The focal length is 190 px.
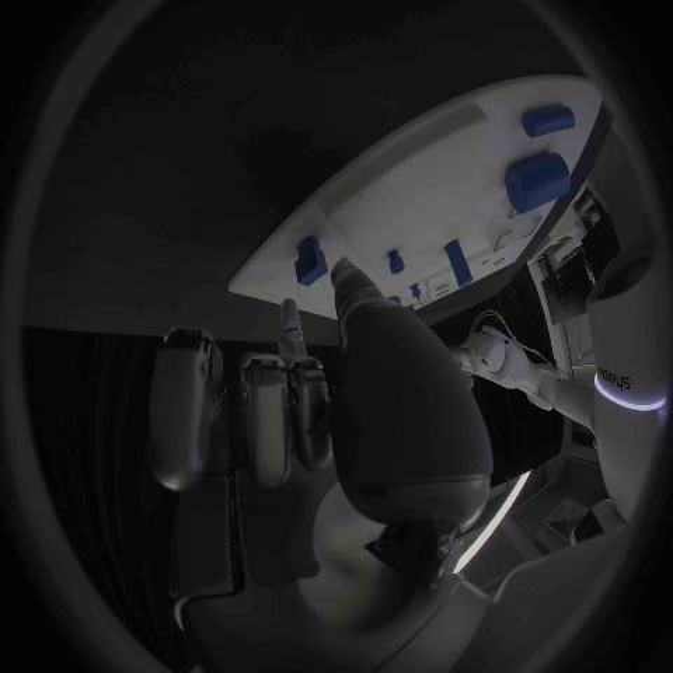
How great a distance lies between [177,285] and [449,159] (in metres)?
0.220

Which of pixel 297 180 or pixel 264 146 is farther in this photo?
pixel 297 180

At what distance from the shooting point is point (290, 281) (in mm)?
181

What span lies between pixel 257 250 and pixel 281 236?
0.083 ft

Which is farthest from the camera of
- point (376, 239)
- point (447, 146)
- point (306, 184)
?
point (376, 239)

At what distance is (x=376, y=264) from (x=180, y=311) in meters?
0.212

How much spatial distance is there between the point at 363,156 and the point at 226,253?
0.113m

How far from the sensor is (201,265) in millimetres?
130

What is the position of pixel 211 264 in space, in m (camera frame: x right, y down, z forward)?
(-0.099, -0.047, 0.133)

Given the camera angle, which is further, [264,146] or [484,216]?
[484,216]

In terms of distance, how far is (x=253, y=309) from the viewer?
22.0 centimetres

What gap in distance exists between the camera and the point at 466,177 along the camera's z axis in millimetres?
90

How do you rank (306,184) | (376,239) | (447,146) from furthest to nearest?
(376,239)
(306,184)
(447,146)

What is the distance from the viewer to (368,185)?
9.0 centimetres

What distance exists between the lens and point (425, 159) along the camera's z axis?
0.078 m

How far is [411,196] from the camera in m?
0.102

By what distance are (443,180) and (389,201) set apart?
3.9cm

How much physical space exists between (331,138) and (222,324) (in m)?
0.219

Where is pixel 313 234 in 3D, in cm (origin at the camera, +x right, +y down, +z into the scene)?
(-1.4, -6.0, 13.3)

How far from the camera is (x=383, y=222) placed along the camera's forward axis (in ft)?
0.388

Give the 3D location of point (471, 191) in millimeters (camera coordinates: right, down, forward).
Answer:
(104, -86, 101)

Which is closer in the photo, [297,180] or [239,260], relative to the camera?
[297,180]

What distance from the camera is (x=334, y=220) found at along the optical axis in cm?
10.8
